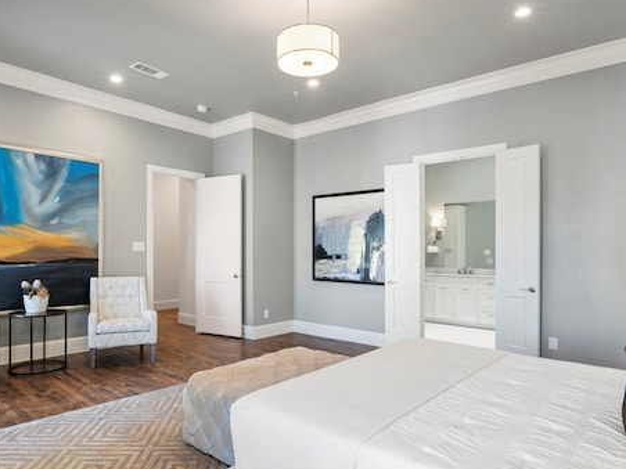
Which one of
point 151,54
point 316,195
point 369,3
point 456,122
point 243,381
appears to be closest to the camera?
point 243,381

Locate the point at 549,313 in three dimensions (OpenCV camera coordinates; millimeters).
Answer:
(2258, 765, 4337)

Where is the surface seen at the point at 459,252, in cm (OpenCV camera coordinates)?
(252, 32, 776)

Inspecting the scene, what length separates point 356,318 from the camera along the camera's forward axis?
5.76 m

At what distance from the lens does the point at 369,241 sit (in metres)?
5.68

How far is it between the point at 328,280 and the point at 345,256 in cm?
42

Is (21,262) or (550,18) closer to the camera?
(550,18)

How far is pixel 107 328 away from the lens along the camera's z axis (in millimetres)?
4270

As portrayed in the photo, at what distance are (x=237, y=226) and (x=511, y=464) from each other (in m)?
4.86

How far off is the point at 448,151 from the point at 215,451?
13.1 feet

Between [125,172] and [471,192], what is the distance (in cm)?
555

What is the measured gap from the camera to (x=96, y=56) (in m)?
3.98

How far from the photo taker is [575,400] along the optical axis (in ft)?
6.27

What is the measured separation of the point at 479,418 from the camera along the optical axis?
5.57 ft

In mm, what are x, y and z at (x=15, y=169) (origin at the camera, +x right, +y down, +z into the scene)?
(-3083, -673, 4294)

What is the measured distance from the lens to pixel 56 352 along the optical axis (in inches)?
181

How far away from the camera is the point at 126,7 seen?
321 centimetres

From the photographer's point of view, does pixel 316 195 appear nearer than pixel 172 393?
No

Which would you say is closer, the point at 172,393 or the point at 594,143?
the point at 172,393

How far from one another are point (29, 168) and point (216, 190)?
230 centimetres

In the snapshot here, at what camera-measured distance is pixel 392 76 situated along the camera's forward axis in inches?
184

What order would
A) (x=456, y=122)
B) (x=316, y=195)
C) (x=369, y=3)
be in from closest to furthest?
(x=369, y=3) → (x=456, y=122) → (x=316, y=195)

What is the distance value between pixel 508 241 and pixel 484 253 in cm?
317
